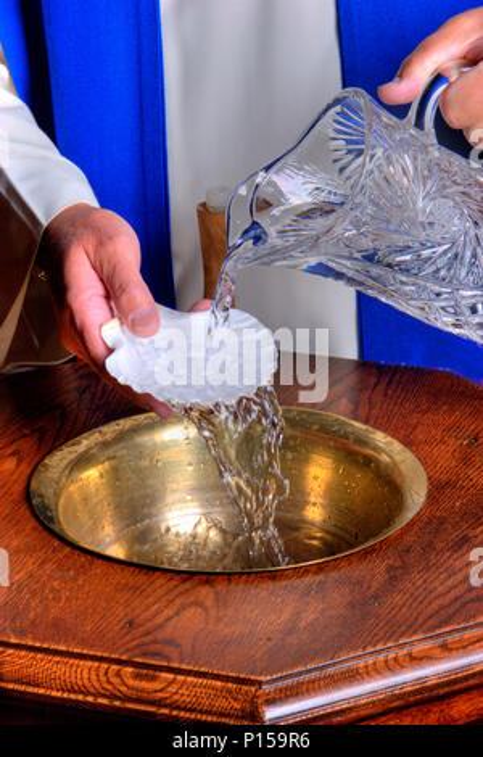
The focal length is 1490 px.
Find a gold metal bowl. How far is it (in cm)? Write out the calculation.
Location: (192, 504)
Opposite edges: (31, 495), (424, 488)
Span in pixels = √((424 − 31)² + (495 − 488)²) = 393 px
Real span ≈ 27.0 cm
Depth = focal length × real span ÷ span in pixels = 1490 × 27.0 ÷ 393 = 102.4 cm
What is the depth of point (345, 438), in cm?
102.7
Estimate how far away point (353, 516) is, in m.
1.007
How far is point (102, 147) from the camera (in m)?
1.319
